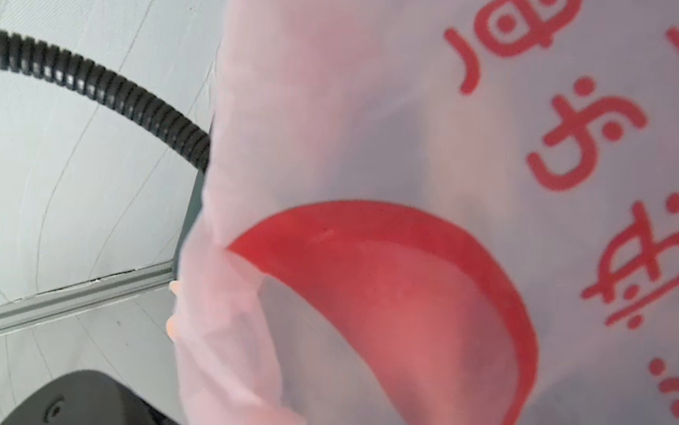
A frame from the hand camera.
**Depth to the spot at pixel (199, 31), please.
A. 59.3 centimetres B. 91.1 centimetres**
A

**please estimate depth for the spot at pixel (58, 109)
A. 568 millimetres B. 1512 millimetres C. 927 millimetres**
A

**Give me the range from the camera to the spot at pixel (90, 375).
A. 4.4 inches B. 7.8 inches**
A

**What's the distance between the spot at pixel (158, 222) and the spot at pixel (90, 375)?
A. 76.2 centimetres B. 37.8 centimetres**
A

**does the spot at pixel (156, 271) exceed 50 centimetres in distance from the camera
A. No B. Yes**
B

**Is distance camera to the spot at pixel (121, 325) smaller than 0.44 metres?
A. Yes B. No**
B

